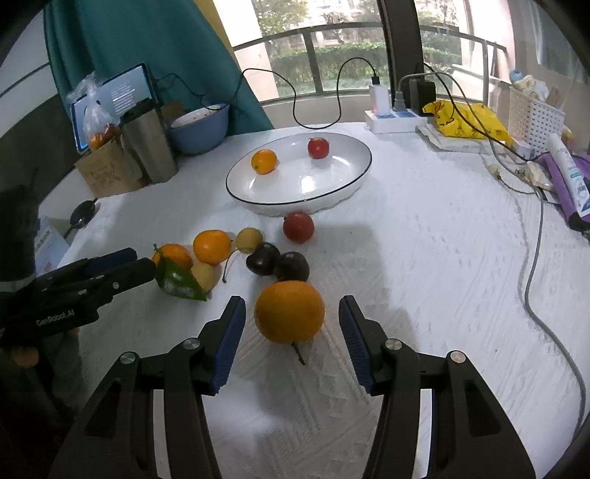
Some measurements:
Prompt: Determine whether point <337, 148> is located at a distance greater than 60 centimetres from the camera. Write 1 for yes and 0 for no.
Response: 0

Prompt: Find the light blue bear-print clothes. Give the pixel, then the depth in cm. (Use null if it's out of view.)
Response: null

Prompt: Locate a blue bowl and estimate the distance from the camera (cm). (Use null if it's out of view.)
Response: <199, 126>, 38 centimetres

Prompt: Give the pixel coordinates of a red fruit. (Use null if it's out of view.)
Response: <318, 147>

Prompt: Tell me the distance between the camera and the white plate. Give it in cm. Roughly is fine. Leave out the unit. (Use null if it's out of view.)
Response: 20

